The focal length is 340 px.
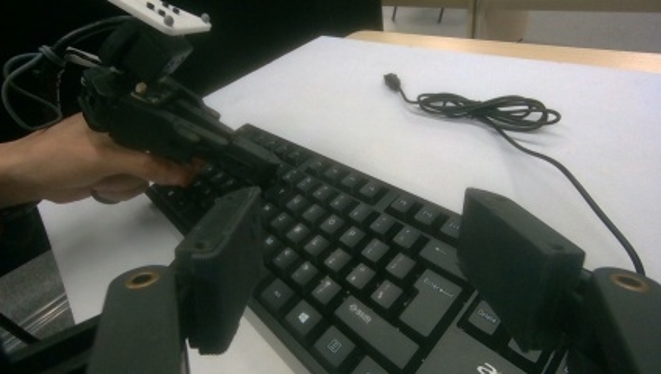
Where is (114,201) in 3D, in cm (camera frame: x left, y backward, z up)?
(18.7, -29.2, -1.3)

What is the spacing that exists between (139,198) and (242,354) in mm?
219

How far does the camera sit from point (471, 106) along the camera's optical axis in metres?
0.317

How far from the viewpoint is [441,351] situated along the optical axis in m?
0.158

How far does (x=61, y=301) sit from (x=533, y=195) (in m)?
1.381

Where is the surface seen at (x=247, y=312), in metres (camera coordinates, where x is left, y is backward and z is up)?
(0.053, -0.215, -0.080)

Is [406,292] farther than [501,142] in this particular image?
No

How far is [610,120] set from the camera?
28.2 centimetres

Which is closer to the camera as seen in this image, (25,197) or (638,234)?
(638,234)

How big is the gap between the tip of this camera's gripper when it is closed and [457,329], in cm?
9.6

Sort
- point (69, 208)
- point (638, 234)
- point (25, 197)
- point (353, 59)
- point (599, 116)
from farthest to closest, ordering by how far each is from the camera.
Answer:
point (353, 59)
point (69, 208)
point (599, 116)
point (25, 197)
point (638, 234)

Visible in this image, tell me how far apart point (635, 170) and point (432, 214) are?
15.3 cm

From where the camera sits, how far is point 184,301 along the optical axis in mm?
66

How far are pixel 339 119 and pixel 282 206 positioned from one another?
0.527ft

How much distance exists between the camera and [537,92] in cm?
33.8

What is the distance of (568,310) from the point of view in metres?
0.069

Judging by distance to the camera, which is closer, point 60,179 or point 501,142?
point 60,179

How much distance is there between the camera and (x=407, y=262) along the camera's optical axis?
194mm

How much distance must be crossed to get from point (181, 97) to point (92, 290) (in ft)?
0.536

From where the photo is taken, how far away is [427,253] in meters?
0.195

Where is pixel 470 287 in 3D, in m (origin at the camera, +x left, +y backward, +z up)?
(-0.073, -0.176, -0.052)

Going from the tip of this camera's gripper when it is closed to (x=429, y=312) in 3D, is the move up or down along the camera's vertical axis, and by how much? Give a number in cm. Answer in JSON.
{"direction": "down", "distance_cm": 5.7}

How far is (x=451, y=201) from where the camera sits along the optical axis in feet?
0.823

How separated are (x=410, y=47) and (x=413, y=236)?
1.250ft

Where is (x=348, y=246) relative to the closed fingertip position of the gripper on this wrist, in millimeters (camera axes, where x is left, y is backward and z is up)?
(-3, -100, -31)

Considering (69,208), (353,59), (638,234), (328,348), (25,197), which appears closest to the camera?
(328,348)

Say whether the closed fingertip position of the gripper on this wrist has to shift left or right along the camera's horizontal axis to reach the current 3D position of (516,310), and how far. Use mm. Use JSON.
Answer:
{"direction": "right", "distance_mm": 33}
